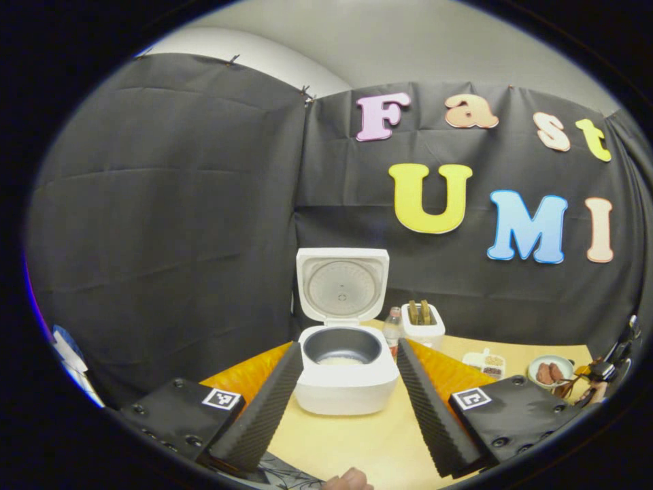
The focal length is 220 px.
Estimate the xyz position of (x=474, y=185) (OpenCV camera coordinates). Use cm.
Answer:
(59.9, -28.6, 71.2)

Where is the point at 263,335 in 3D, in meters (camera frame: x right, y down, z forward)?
(-0.358, 0.559, 1.068)

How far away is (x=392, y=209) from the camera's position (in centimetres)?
93.6

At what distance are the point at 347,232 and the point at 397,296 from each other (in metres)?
0.435

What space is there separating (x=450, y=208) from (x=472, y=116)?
0.537m

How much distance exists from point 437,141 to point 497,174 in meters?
0.315

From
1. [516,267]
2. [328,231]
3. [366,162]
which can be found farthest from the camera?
[328,231]

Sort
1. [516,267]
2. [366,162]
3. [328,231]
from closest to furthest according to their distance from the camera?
[516,267] → [366,162] → [328,231]

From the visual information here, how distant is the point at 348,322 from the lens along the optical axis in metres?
0.665

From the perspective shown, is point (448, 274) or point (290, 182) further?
point (290, 182)

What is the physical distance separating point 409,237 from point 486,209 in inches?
14.61

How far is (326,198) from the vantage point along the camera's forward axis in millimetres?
1141

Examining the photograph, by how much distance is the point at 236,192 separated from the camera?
36.75 inches

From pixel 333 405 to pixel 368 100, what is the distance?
150.6 cm

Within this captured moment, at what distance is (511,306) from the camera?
0.653 metres

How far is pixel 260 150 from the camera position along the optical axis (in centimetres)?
100.8

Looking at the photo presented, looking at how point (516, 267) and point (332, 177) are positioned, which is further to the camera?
point (332, 177)

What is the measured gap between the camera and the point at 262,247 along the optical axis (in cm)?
107.6

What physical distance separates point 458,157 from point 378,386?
973 millimetres

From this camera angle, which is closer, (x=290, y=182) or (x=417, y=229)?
(x=417, y=229)

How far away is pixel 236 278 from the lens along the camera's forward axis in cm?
96.0

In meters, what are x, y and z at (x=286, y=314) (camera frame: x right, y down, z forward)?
(-0.239, 0.453, 1.196)

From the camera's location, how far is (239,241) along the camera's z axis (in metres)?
0.968
